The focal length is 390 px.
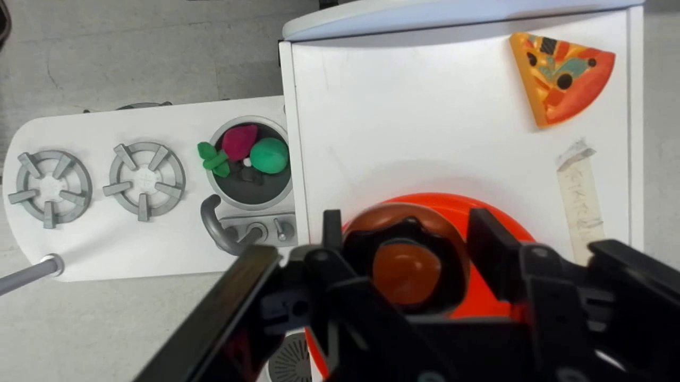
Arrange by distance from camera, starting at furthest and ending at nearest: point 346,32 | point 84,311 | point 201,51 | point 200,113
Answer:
1. point 84,311
2. point 201,51
3. point 200,113
4. point 346,32

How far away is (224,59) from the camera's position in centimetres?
110.5

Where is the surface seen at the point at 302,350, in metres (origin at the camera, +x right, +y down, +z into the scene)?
(-0.114, 0.488, 1.189)

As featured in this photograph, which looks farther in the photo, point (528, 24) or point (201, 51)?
point (201, 51)

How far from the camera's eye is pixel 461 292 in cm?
16.5

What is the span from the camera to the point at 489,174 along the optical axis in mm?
293

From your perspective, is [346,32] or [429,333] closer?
[429,333]

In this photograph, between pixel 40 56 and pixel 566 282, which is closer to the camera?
pixel 566 282

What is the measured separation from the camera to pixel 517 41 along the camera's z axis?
0.882 feet

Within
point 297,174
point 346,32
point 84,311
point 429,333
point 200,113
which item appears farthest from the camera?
point 84,311

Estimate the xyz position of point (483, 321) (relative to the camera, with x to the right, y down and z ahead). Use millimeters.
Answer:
(36, 32, 96)

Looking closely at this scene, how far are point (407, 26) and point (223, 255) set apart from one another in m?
0.558

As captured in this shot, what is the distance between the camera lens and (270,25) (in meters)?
1.090

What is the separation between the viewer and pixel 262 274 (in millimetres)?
112

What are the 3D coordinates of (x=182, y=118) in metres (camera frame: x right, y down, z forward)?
(-0.273, -0.127, 0.680)

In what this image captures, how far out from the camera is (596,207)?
0.960ft

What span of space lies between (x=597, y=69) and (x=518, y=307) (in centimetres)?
23.4

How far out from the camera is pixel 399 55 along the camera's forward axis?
284mm

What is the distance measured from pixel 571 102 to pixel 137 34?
117.7 cm

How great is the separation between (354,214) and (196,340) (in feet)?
0.709

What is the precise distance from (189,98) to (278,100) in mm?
565

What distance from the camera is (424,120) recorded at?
0.289m
